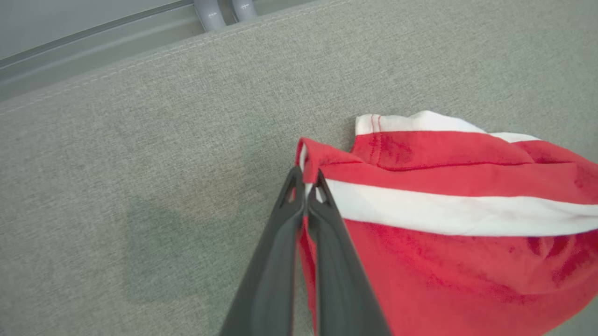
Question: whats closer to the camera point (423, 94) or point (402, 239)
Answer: point (402, 239)

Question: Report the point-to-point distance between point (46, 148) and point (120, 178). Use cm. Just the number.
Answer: 4.8

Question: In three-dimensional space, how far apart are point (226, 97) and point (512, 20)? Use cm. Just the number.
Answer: 31.0

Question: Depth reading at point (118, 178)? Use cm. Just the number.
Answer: 13.1

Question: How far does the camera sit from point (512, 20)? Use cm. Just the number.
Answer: 23.2

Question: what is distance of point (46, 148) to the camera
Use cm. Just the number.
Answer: 12.8

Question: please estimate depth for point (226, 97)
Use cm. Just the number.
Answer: 15.3

